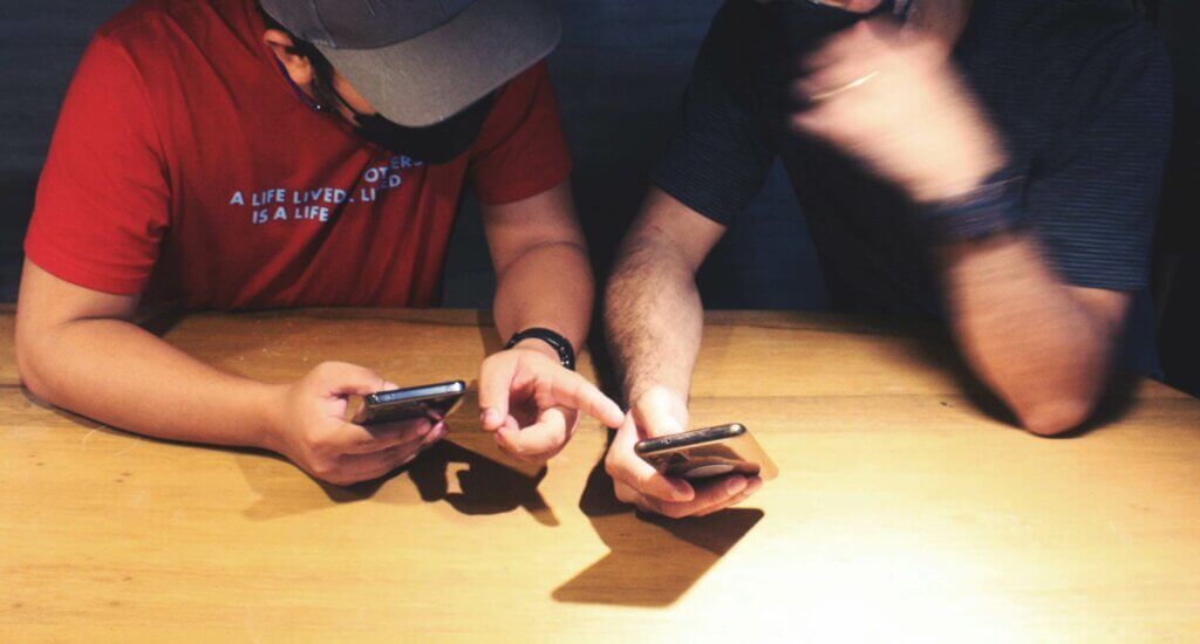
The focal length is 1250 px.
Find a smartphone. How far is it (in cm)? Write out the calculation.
Position in the image: (708, 453)
Opposite edges: (634, 450), (769, 457)
Apparent size = sqrt((769 - 634)**2 + (457 - 450)**2) = 135 px
Physical size ~ 9.9 cm
Depth = focal length * physical size / apparent size = 1250 * 9.9 / 135 = 91.7 cm
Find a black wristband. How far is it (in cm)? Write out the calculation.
Position in the image: (977, 211)
Opposite edges: (928, 227), (1021, 196)
Apparent size = sqrt((1021 - 928)**2 + (227 - 196)**2) = 98 px
Physical size ~ 8.7 cm
Depth = focal length * physical size / apparent size = 1250 * 8.7 / 98 = 111.0 cm
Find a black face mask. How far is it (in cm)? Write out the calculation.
Position in the image: (428, 136)
Opposite edges: (356, 134), (483, 128)
Apparent size = sqrt((483 - 356)**2 + (134 - 128)**2) = 127 px
Physical size ~ 11.3 cm
Depth = focal length * physical size / apparent size = 1250 * 11.3 / 127 = 111.2 cm
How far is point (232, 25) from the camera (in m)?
1.151
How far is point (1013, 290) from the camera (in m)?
1.127
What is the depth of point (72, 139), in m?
1.069
